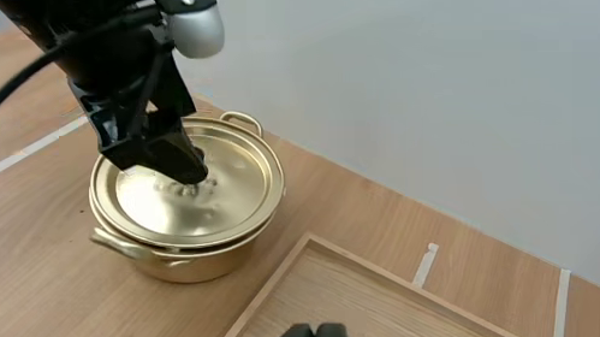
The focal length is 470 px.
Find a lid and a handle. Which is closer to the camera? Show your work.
Lid: pixel (159, 212), depth: about 40.2 cm
Handle: pixel (229, 116), depth: about 51.3 cm
Depths: 40.2 < 51.3
Closer: lid
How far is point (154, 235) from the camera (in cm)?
38.3
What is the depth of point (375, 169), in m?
0.601
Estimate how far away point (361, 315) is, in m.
0.457
